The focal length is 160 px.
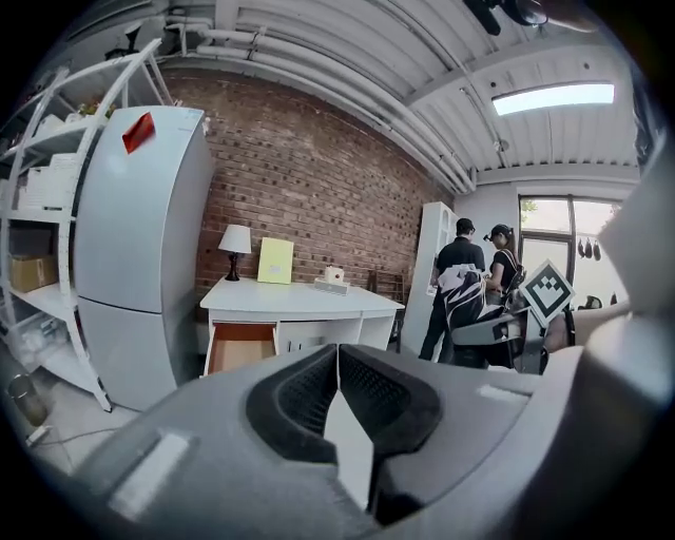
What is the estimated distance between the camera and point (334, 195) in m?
1.333

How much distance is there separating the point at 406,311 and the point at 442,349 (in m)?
0.735

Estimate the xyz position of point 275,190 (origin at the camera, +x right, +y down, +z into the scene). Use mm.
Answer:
(-466, -605, 1089)

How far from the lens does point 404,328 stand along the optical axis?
197.0 centimetres

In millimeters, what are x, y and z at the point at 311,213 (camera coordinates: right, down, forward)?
(-212, -465, 1258)

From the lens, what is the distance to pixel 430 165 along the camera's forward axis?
5.910 feet

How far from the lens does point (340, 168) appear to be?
1.311 metres

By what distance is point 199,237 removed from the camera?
883 millimetres

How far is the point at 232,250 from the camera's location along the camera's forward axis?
0.846 m

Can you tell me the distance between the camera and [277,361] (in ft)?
0.262

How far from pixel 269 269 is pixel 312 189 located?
2.415 ft

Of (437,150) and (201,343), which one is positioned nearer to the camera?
(201,343)

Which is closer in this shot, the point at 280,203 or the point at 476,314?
the point at 476,314

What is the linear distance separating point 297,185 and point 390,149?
127.4cm

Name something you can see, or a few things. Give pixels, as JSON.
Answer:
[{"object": "window", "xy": [547, 226]}, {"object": "ceiling lamp", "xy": [554, 96]}]

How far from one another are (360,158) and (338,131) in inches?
13.56

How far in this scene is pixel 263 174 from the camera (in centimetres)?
102.1

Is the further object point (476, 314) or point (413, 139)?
point (413, 139)
